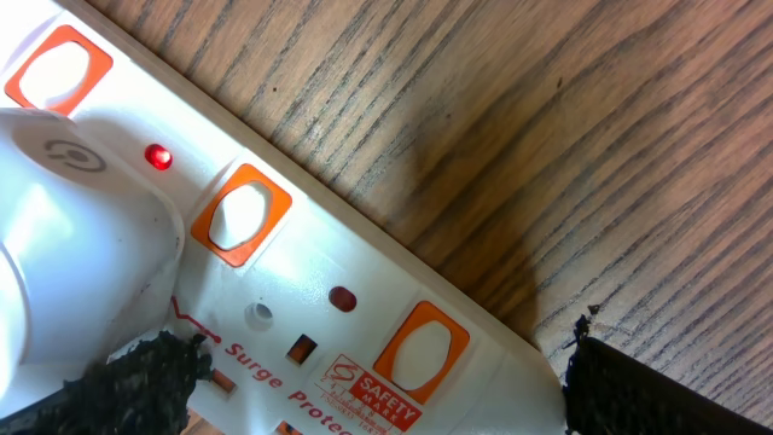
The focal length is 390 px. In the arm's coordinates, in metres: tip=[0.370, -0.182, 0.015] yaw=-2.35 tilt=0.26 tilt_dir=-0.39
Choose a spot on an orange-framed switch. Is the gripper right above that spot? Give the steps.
Orange-framed switch: at (425, 318)
Spot straight below the gripper: (382, 359)
Gap right in the picture ~ 0.010 m
Gap up in the picture ~ 0.010 m
Picture right, in the arm's axes = (cos(yaw), sin(yaw)) = (cos(-2.35), sin(-2.35)) = (-0.703, -0.711)
Picture up, in the arm's axes = (-sin(yaw), cos(yaw)) = (0.711, -0.703)
Move = gap right * picture right + gap up * picture up = 0.010 * (-0.703, -0.711) + 0.010 * (0.711, -0.703) = (0.000, -0.014) m
Goal = tip + move = (0.370, -0.182) + (0.000, -0.014) = (0.370, -0.196) m
Distance to move = sqrt(0.000**2 + (-0.014)**2) = 0.014 m
Lined up (within 0.02 m)? 0.014 < 0.02, so yes
